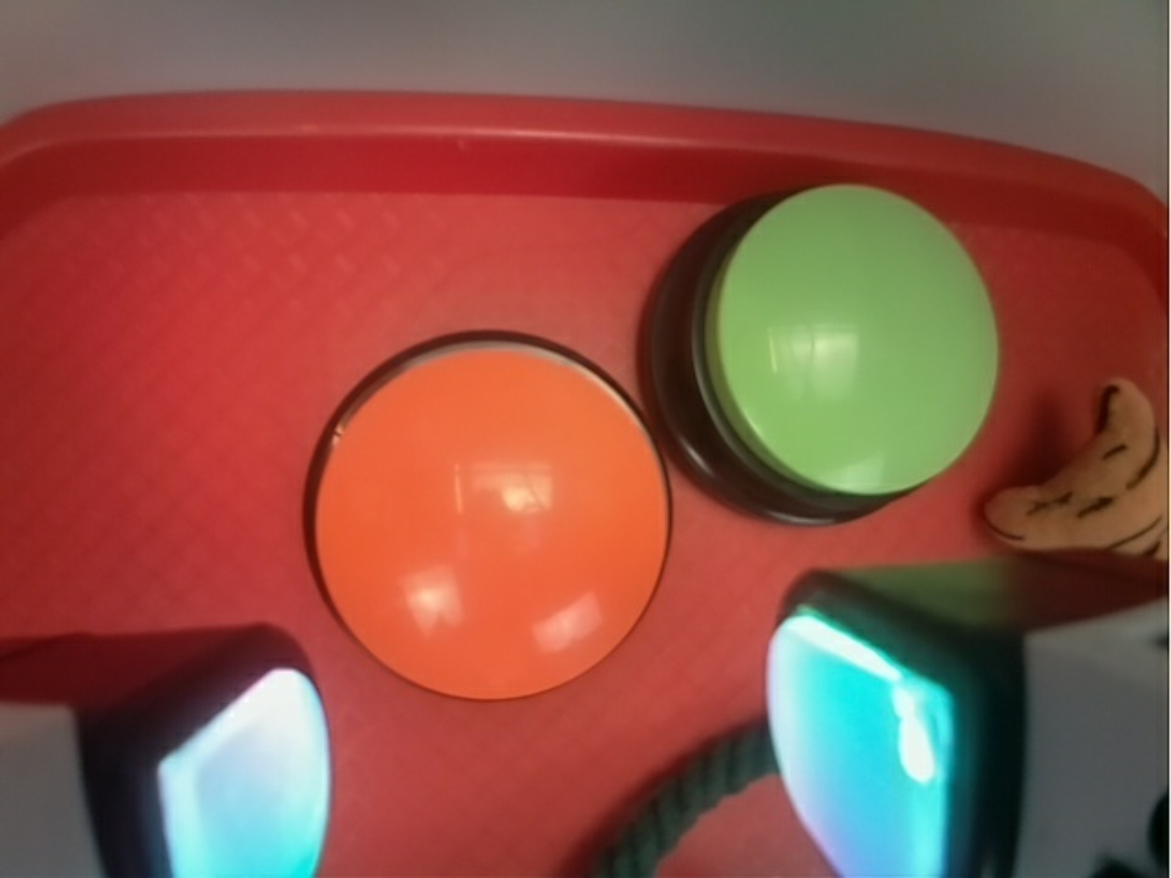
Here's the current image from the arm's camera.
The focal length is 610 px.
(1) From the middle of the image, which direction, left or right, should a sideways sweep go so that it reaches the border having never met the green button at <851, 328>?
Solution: left
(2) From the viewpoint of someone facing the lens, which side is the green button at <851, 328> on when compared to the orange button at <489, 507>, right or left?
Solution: left
